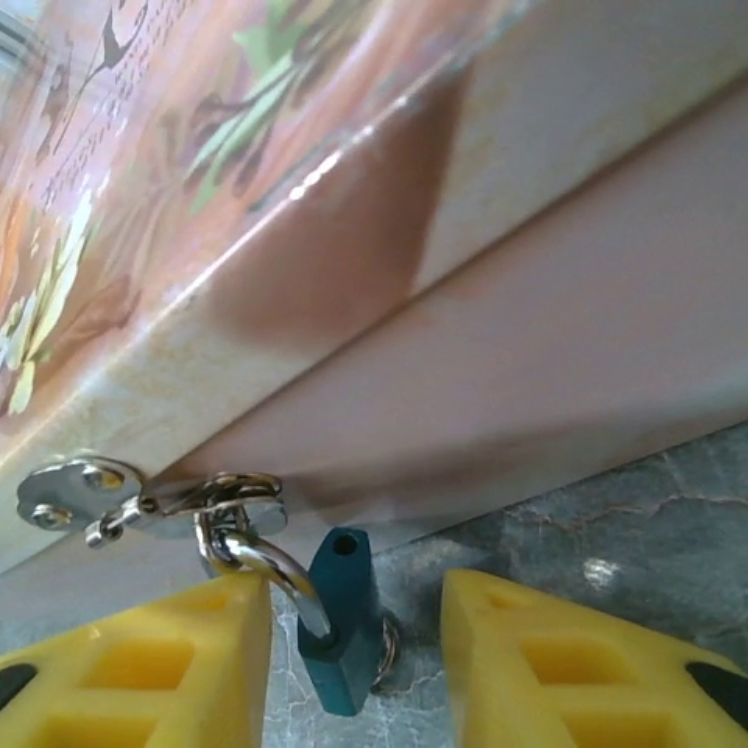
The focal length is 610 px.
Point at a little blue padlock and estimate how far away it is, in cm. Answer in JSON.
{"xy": [346, 661], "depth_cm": 10.1}
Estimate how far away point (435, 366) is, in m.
0.068
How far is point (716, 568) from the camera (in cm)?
9.1
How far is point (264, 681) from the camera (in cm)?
9.0
